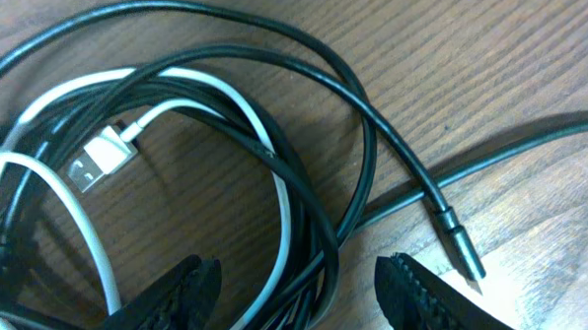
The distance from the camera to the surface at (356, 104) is 11 cm.
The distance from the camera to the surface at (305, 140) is 12 cm.
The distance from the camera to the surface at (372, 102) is 12 cm.
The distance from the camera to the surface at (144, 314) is 6 cm.
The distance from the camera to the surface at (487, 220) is 11 cm.
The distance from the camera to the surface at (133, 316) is 6 cm.
